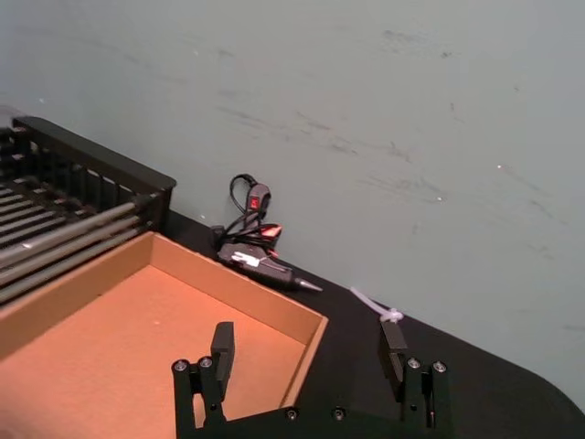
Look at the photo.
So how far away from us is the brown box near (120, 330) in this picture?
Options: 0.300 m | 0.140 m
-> 0.300 m
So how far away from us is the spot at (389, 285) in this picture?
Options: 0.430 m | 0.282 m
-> 0.430 m
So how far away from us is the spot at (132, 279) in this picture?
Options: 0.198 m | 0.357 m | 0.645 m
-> 0.357 m
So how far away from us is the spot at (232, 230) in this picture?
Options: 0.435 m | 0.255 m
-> 0.435 m
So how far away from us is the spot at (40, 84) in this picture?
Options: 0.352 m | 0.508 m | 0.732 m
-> 0.508 m
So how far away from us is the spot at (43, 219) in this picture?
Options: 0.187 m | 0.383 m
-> 0.383 m
